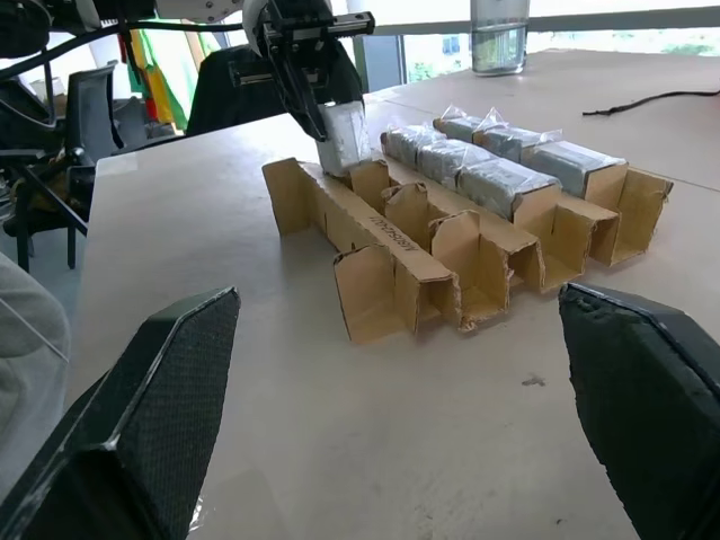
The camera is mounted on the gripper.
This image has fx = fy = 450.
[INFO] depth at pixel (593, 312): 85 mm.
[INFO] depth at pixel (627, 327): 74 mm.
[INFO] depth at pixel (639, 516): 71 mm.
[INFO] depth at pixel (624, 370): 74 mm.
[INFO] depth at pixel (405, 106): 619 mm.
[INFO] depth at pixel (523, 437): 163 mm.
